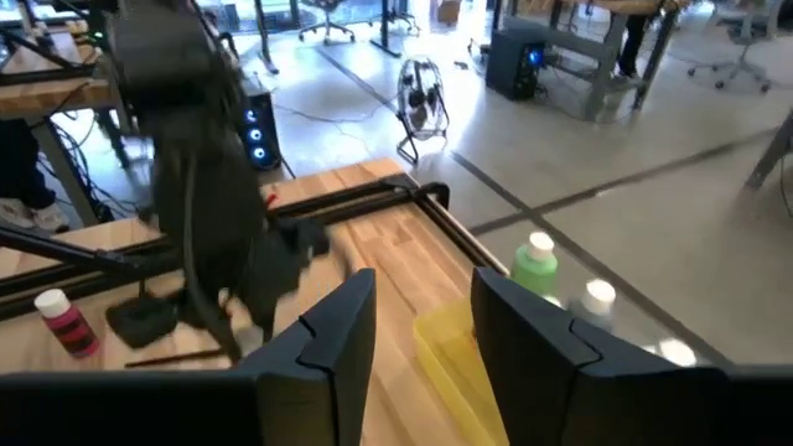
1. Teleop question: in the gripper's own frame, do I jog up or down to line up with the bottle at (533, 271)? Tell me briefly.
Move the gripper down.
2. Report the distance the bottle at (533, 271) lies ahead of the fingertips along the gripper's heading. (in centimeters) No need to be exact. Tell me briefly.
Roughly 32 cm ahead of the tips.
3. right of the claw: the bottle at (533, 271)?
Yes.
